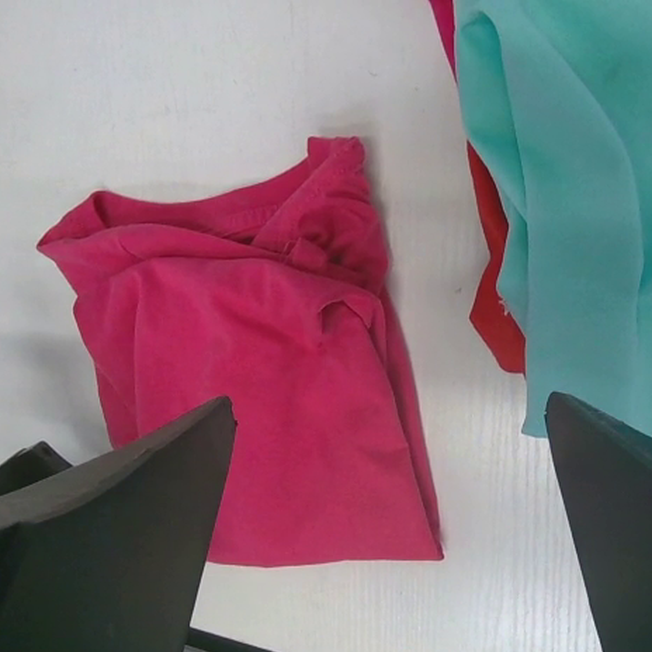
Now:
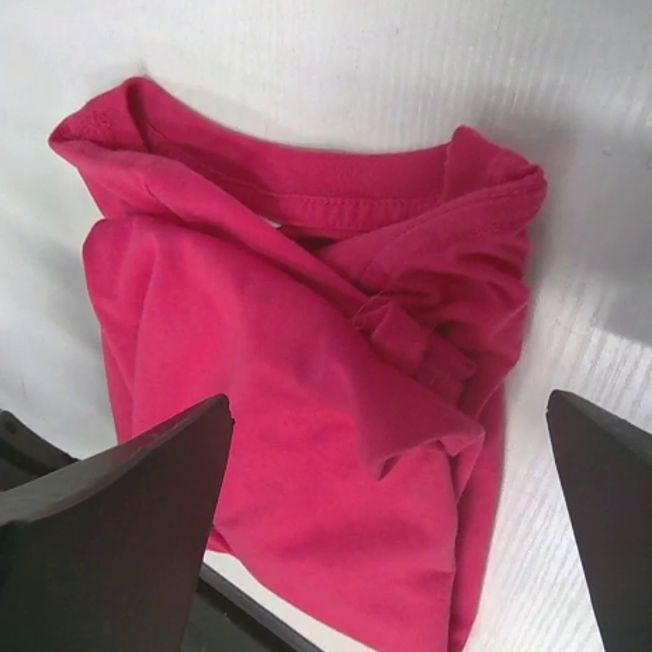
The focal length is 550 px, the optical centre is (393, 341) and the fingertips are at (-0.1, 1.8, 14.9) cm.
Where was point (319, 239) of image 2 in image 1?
[245, 239]
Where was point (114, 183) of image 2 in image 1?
[92, 254]
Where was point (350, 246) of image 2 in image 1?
[265, 229]
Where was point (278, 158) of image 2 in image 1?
[208, 204]
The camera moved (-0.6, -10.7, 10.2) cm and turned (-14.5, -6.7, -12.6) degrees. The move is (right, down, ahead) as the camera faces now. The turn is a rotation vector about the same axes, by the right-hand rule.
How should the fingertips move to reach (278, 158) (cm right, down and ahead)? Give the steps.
Same point in image 1: (208, 204)
Lens distortion: small
With the camera's turn undone = (208, 204) rotated by (14.5, 6.7, 12.6) degrees = (313, 16)
Shift in y = 16 - 158 = -142 px
Pixels from centre = 16 - 341 = -325 px
Depth = (focal length * move down - pixels from centre * move ahead) / shift = (550 * (-10.7) - (-325) * 10.2) / (-142) = (-5885 - (-3315)) / (-142) = -2570 / (-142) = 18.1 cm
Right of the camera = (x - centre x) * depth / focal length = (278 - 393) * 18.1 / 550 = -3.8 cm
Down from the camera = (y - centre y) * depth / focal length = (158 - 341) * 18.1 / 550 = -6.0 cm
Offset = (right, down, depth) - fingertips = (-3.8, -6.0, 18.1) - (-0.1, 1.8, 14.9) = (-3.7, -7.8, 3.2) cm
Would the fingertips close on that exact spot? no
